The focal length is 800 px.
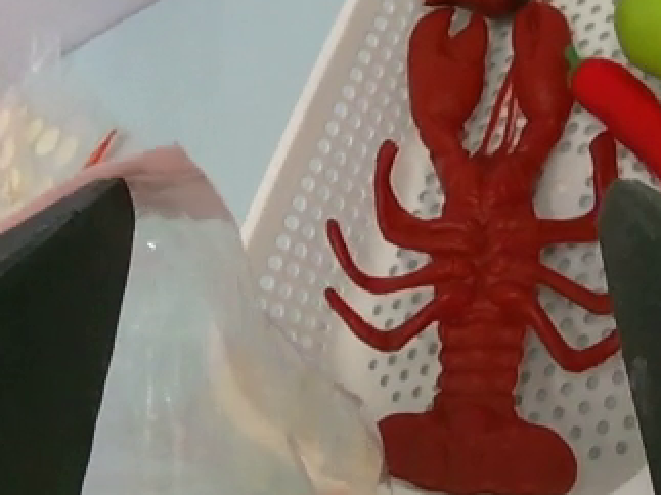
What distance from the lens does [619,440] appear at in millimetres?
345

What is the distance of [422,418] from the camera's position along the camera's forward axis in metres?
0.36

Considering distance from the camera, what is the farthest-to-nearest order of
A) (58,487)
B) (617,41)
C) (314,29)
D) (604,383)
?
(314,29)
(617,41)
(604,383)
(58,487)

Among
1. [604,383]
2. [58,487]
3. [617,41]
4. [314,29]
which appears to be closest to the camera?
[58,487]

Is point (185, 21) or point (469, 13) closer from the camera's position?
point (469, 13)

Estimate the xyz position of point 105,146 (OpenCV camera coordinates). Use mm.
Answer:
(-198, -94, 716)

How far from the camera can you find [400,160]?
0.47m

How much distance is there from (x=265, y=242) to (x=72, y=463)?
30.0 cm

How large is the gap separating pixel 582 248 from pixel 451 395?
0.10 m

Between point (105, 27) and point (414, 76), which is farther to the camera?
point (105, 27)

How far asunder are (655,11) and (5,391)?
0.36m

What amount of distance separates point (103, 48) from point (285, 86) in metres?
0.22

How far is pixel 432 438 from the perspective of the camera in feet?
1.17

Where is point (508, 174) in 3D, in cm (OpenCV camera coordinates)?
(9.5, -4.2, 42.6)

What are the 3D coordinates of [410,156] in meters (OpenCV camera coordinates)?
(0.047, -0.057, 0.472)

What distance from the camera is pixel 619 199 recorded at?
0.14m

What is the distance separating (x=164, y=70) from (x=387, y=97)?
12.50 inches

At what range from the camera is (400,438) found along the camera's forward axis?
0.36 meters

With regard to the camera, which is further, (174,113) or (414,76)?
(174,113)

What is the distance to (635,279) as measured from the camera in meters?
0.13

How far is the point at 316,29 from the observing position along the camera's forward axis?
0.63 m

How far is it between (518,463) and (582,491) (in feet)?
0.10

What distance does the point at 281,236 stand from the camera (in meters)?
0.42
